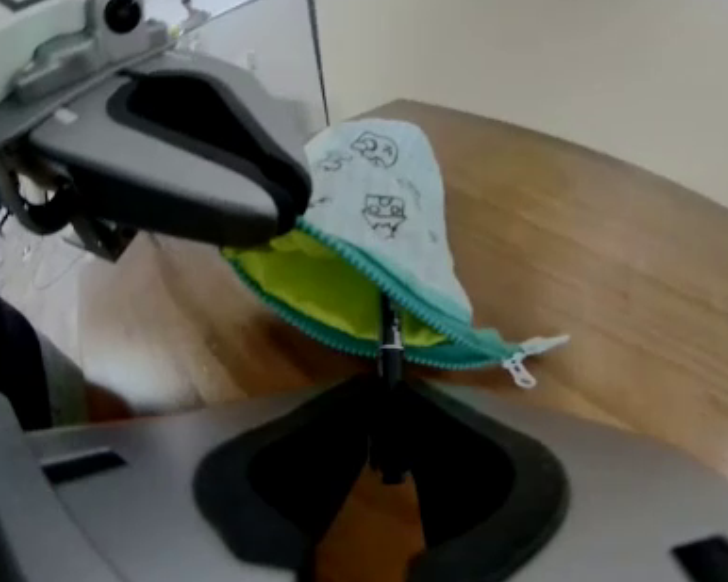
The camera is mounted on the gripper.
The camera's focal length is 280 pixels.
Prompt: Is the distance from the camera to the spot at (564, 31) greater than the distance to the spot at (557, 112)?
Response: no

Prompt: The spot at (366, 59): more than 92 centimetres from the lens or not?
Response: no

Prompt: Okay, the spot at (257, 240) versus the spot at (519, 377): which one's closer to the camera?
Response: the spot at (257, 240)

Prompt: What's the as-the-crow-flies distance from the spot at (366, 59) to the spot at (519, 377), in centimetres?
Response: 62.6 centimetres

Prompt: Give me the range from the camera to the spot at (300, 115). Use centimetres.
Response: 75.7 centimetres

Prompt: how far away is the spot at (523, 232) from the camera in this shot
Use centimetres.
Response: 21.9 centimetres

